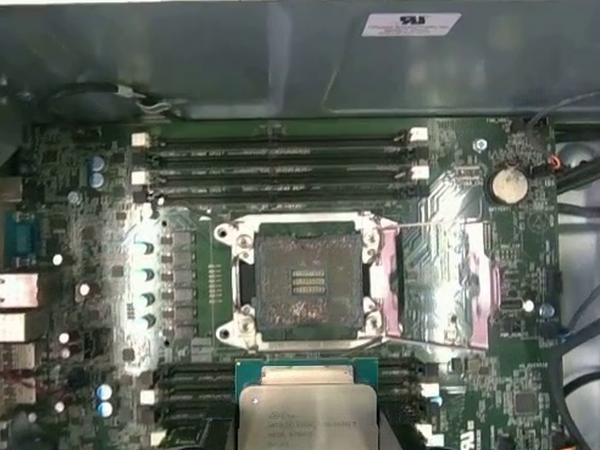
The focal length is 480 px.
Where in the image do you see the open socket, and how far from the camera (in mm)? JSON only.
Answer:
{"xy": [310, 285], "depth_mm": 268}

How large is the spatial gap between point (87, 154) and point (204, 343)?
12.6 cm

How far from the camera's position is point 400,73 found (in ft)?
0.707

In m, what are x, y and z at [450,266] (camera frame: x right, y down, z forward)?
(0.085, 0.024, 0.277)

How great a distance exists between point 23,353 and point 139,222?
0.091 metres

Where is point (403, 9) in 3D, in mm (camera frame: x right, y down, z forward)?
(32, -68, 154)

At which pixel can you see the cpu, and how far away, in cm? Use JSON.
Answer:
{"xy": [307, 434], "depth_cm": 14.3}

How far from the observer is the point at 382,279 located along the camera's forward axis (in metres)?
0.265

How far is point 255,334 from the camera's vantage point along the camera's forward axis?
267 millimetres

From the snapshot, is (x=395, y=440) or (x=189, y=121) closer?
(x=395, y=440)

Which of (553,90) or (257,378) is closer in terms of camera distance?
(257,378)

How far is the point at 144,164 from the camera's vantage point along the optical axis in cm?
25.2

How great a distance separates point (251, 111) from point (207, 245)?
78 millimetres

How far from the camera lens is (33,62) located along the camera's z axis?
0.605ft

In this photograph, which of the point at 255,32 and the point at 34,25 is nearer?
the point at 34,25

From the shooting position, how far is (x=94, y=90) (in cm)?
21.6

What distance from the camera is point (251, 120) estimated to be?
0.902 ft

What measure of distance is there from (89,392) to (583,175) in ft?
1.025

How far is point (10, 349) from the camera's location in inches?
9.62
